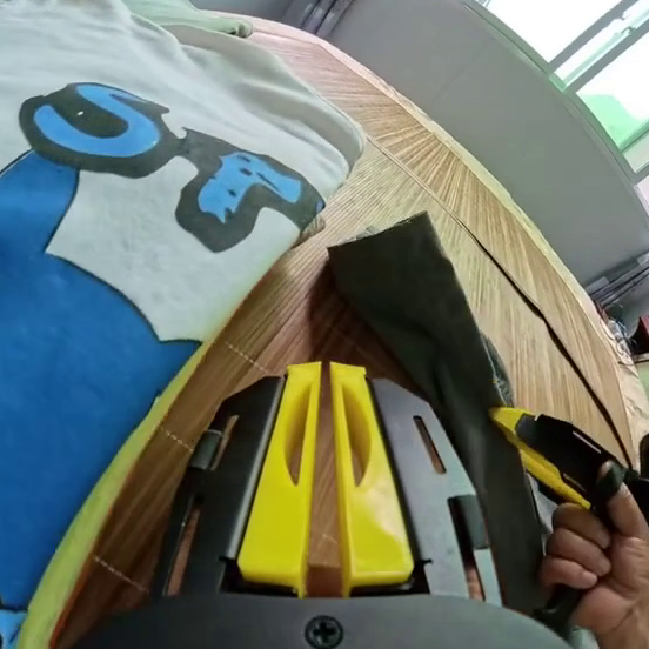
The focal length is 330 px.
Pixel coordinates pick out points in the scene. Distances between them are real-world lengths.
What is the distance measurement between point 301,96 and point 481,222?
68.9cm

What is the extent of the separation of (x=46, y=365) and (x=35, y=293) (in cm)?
2.1

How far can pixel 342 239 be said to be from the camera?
1.225ft

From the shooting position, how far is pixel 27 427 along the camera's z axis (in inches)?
2.26

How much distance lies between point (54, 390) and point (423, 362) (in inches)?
10.77

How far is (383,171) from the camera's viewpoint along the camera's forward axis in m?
0.572

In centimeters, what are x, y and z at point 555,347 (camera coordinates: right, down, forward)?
(53.4, 3.6, 66.4)

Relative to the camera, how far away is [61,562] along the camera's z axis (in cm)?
5.4

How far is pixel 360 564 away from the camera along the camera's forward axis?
0.056 metres

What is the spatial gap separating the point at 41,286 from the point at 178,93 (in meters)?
0.152

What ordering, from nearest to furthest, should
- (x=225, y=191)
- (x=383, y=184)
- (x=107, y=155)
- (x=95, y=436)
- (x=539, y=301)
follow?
(x=95, y=436)
(x=107, y=155)
(x=225, y=191)
(x=383, y=184)
(x=539, y=301)

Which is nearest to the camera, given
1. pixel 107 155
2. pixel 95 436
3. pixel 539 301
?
pixel 95 436

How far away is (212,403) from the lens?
195 mm

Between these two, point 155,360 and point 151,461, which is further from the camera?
point 151,461

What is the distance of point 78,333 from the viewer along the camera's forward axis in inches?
2.92

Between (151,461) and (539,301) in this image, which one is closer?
(151,461)

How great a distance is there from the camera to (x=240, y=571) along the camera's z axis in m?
0.055

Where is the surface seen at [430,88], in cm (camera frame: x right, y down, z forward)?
(68.4, -157.1, 185.7)

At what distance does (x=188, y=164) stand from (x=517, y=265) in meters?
0.871

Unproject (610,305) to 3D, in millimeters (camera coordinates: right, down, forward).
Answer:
(2046, -220, 1881)

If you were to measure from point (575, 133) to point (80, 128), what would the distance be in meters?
2.574

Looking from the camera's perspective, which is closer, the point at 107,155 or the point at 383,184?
the point at 107,155

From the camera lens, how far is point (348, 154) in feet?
0.785
